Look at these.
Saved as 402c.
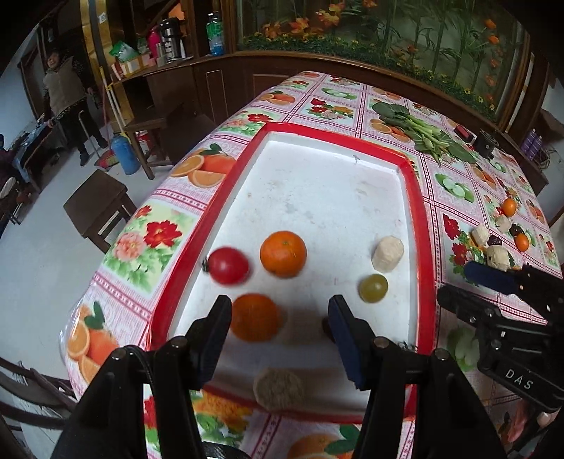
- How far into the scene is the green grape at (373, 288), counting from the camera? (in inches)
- 6.0 in
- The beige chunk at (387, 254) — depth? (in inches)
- 6.4 in
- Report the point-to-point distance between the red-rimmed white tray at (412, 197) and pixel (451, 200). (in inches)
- 4.0 in
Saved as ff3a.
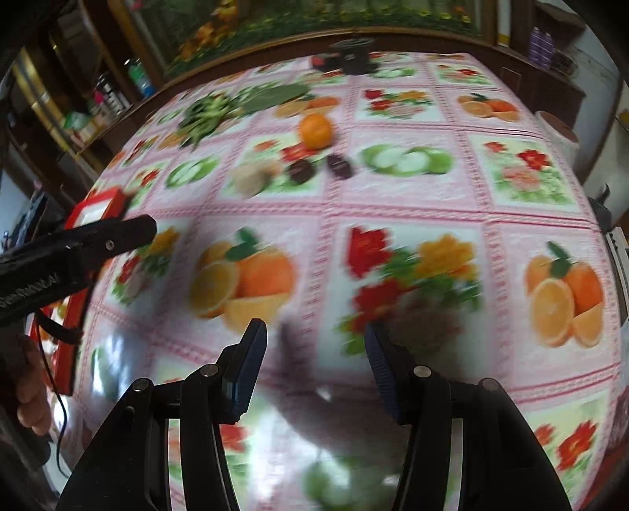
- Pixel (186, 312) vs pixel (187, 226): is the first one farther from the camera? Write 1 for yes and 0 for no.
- 0
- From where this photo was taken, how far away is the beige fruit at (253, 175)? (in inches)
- 7.4 in
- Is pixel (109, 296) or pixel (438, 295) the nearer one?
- pixel (438, 295)
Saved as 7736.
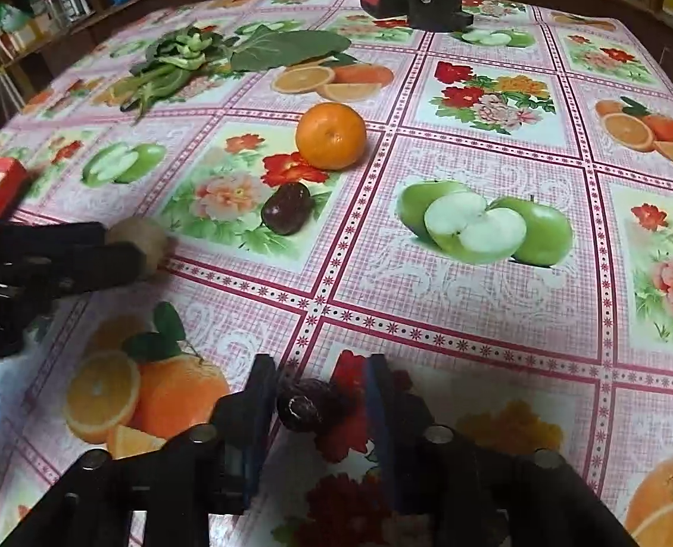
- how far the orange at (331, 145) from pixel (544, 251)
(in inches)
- 4.4 in
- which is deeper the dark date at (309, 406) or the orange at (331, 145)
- the orange
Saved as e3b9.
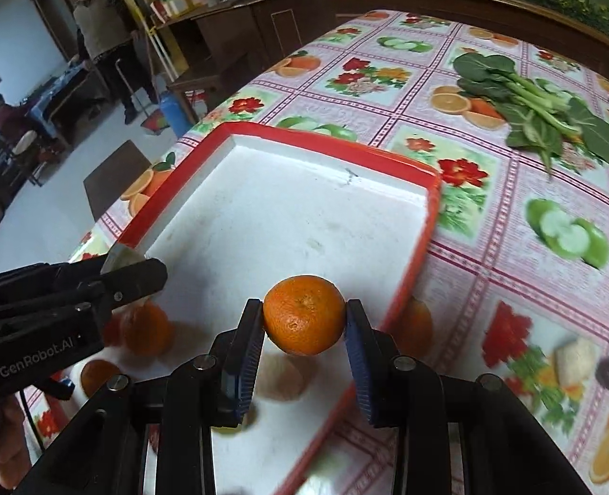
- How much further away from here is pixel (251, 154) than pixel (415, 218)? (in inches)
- 2.7 in
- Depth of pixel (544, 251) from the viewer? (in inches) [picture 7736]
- 5.7 in
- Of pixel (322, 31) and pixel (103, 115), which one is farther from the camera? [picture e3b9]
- pixel (103, 115)
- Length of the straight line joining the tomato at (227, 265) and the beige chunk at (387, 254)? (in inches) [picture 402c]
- 5.0 in
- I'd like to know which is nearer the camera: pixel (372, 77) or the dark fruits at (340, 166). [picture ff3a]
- the dark fruits at (340, 166)
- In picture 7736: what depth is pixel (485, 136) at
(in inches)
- 7.6 in
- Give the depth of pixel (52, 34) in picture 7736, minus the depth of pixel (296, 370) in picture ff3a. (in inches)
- 35.1 in
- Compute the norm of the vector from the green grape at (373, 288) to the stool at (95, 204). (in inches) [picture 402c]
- 35.6 in
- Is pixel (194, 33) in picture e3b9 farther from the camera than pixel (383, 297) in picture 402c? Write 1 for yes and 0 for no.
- 1
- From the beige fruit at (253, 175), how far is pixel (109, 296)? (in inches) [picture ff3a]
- 8.1 in
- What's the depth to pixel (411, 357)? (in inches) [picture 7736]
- 5.1 in
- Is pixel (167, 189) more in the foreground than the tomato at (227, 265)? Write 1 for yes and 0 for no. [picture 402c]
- 0
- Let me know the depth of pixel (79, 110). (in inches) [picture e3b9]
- 99.9 in
